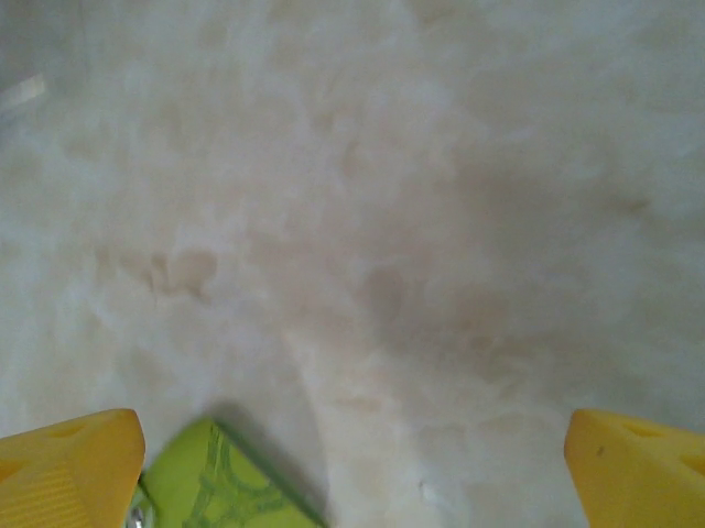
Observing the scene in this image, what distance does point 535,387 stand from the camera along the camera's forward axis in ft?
0.595

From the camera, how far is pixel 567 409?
0.581 ft

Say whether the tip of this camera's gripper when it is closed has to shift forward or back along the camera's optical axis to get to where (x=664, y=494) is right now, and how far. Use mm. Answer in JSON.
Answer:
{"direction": "back", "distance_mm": 27}

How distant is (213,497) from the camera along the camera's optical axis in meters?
0.185

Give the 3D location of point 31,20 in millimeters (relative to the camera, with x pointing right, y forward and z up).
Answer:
(-222, 298, 172)

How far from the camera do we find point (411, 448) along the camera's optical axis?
0.610ft

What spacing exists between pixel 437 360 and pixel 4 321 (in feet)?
0.795

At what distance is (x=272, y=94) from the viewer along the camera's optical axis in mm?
242

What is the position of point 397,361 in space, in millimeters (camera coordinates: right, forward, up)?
(20, 195, -42)

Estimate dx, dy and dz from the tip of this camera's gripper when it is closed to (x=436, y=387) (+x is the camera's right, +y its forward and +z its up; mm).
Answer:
(36, 96, -17)

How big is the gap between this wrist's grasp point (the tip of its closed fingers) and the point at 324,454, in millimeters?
111

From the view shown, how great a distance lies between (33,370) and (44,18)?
23.9 centimetres

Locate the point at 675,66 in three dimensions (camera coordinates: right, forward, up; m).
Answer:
(0.150, 0.200, 0.094)

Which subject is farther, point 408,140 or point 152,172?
point 152,172

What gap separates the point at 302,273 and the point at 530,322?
108 millimetres

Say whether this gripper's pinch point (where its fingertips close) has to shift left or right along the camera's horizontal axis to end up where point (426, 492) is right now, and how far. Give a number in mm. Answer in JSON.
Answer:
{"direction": "right", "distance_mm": 31}

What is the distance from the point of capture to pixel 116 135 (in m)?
0.259

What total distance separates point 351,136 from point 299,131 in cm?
3.0

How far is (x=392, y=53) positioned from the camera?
9.14 inches

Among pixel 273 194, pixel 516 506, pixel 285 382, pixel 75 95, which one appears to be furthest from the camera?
pixel 75 95

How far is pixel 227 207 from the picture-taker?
0.760 ft

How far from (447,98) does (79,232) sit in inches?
8.59

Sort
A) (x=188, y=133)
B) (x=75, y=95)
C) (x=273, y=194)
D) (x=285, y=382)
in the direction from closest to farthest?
(x=285, y=382), (x=273, y=194), (x=188, y=133), (x=75, y=95)

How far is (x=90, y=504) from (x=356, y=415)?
0.424ft

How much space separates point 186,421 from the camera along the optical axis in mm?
209

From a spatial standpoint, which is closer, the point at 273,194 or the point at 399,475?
the point at 399,475
